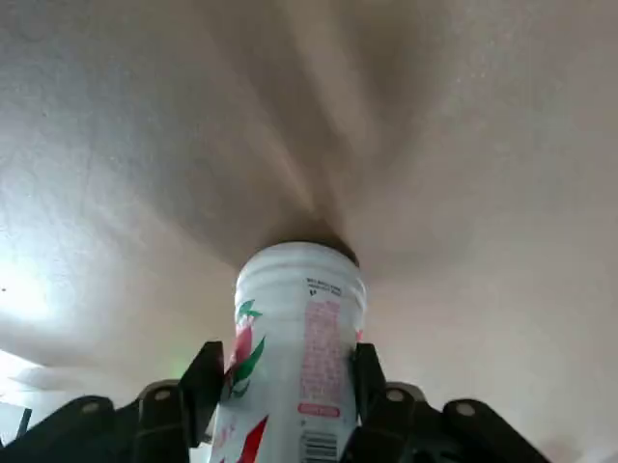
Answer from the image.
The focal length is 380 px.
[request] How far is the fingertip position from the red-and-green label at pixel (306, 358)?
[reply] approx 2.4 cm
